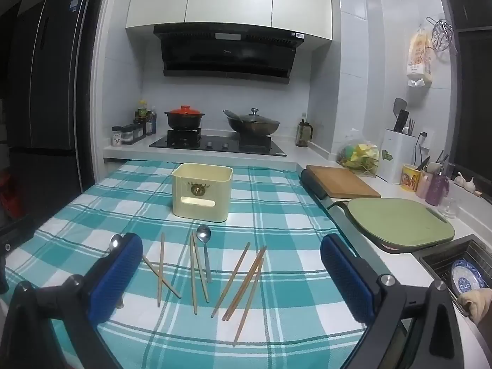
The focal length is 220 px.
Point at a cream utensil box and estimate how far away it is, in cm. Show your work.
Position in the image: (201, 189)
Endpoints: (172, 189), (230, 195)
Apparent size = √((230 − 172)² + (195 − 189)²) = 58 px
Actual size ≈ 16.0 cm
Distance = focal length × actual size / apparent size = 220 × 16.0 / 58 = 60.7 cm
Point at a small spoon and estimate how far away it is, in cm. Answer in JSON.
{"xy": [203, 231], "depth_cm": 50.8}
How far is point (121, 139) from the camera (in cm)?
112.1
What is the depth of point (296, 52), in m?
1.383
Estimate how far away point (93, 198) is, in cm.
62.3
